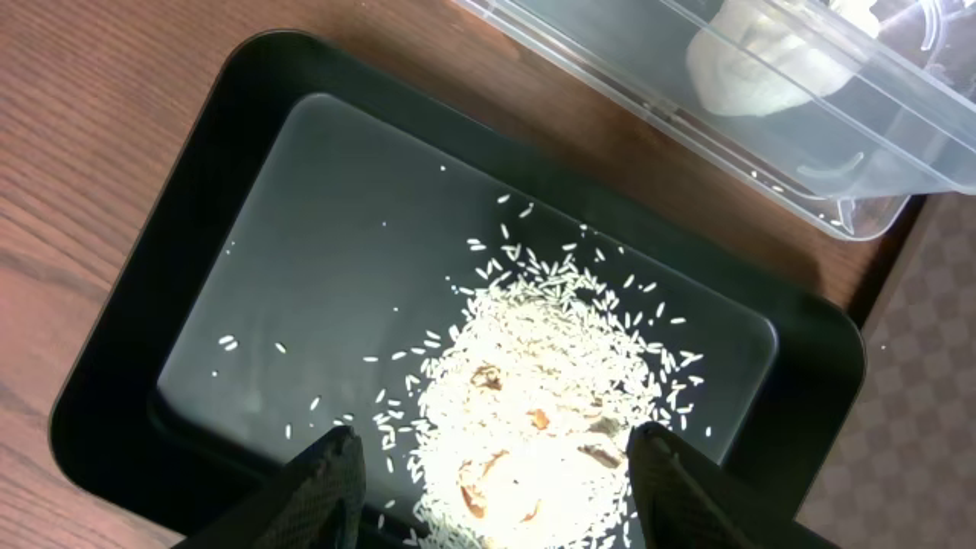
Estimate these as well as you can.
Where's the black tray at pixel x=171, y=449 relative to the claw, left or right?

Left

How far does the arm still need to advance before the fingertips are even with the black tray at pixel x=171, y=449? A rough figure will do.

9 cm

